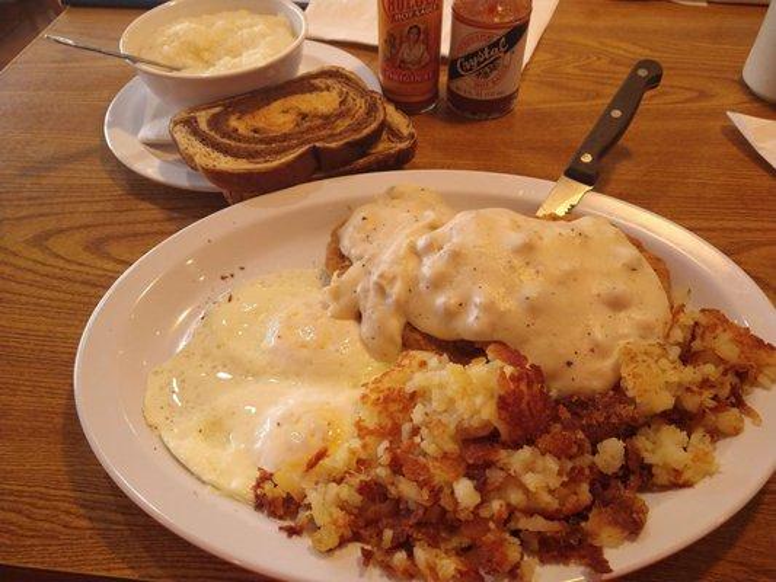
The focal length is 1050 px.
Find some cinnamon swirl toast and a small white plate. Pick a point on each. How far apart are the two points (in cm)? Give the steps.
Cinnamon swirl toast: at (293, 134), depth ~ 59.1 cm
Small white plate: at (168, 154), depth ~ 60.7 cm
Gap in the image plane ~ 7.4 cm
Depth gap = 60.7 - 59.1 = 1.6 cm
Total distance = sqrt(gap in the image plane**2 + depth gap**2) = sqrt(7.4**2 + 1.6**2) = 7.6 cm
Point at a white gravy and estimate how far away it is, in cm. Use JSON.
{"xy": [498, 285], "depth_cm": 47.2}
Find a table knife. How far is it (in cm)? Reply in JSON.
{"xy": [602, 140], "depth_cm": 57.3}
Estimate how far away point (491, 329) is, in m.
0.467
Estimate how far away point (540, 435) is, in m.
0.432
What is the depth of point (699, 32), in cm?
71.1
